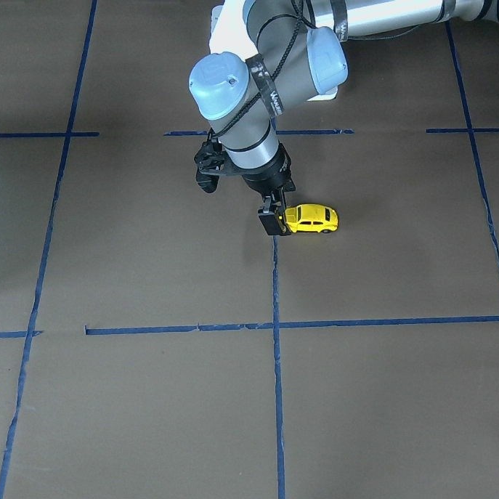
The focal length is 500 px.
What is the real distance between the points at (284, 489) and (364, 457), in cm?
12.8
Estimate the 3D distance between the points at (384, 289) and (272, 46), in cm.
43.3
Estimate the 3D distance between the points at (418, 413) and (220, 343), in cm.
33.3
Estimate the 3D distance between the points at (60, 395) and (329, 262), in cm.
48.0
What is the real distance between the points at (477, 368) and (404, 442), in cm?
17.1
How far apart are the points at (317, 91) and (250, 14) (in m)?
0.174
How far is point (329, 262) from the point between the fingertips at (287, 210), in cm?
11.9
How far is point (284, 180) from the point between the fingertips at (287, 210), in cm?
12.0
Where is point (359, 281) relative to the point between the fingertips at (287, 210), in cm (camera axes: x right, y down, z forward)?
12.6, 12.6, -2.0
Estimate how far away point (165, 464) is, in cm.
74.2
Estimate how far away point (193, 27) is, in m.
1.100
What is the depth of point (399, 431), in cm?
77.3
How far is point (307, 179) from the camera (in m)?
0.952
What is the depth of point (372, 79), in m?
1.062
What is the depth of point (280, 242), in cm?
89.3
